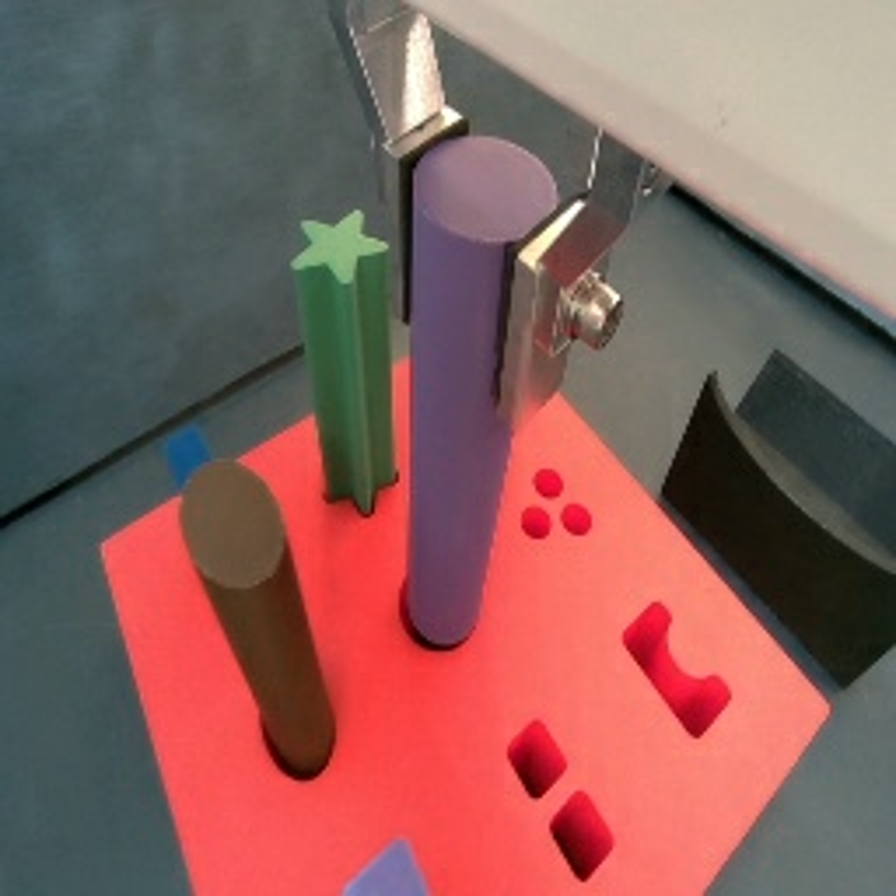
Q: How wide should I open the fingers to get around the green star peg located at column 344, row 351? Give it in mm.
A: ~32mm
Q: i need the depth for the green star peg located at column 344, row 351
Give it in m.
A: ~0.210m
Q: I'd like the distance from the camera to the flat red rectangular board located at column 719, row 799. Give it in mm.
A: ~204mm
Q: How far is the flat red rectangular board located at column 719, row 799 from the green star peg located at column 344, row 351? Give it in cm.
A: ~19.0cm
